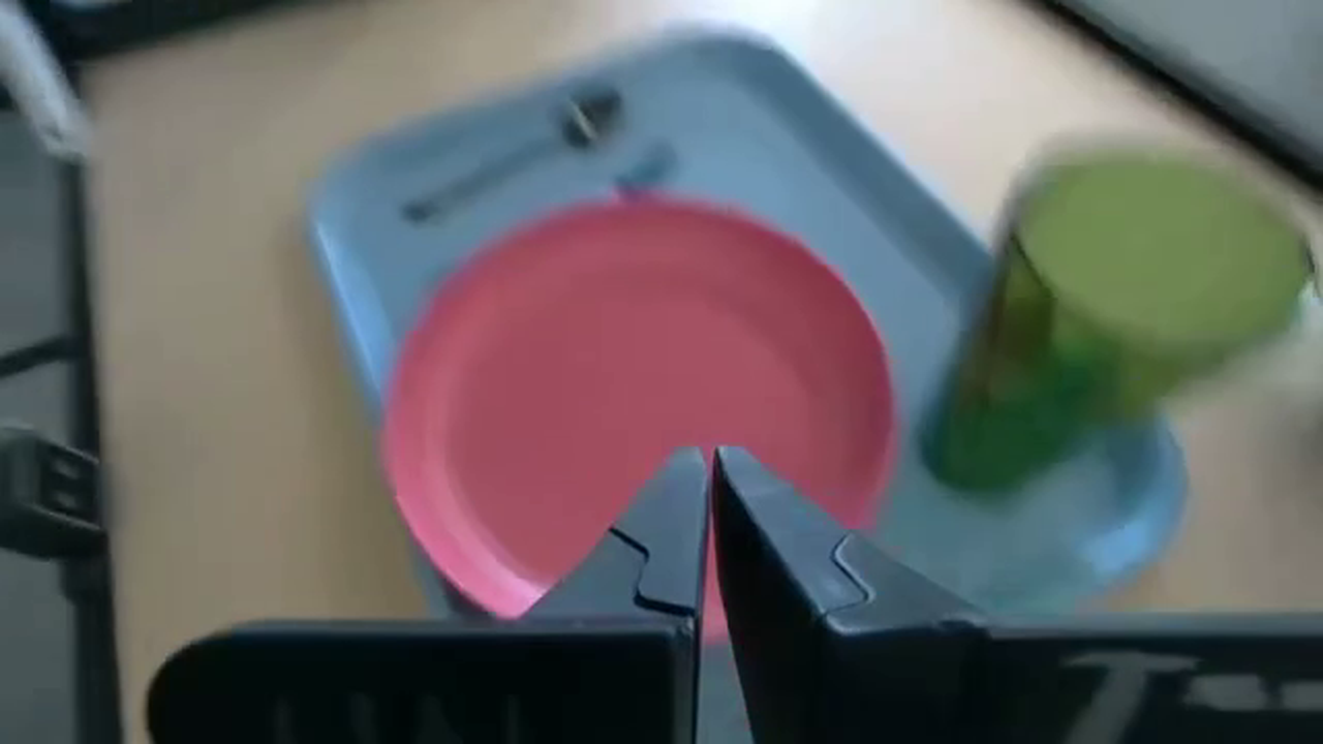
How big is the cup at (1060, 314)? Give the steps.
Physical span: about 13.2 cm
Edge pixels: (944, 389), (1254, 191)
Span in pixels = sqrt((1254 - 944)^2 + (389 - 191)^2) = 368 px
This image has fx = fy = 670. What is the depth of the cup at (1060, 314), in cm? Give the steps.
Distance from the camera = focal length * physical span / span in pixels = 670 * 13.2 / 368 = 24.0 cm
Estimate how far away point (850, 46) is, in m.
0.528
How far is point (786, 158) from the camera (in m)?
0.456
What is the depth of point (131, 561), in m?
0.332
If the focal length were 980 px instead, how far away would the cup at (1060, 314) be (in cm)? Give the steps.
Distance from the camera = focal length * physical span / span in pixels = 980 * 13.2 / 368 = 35.2 cm
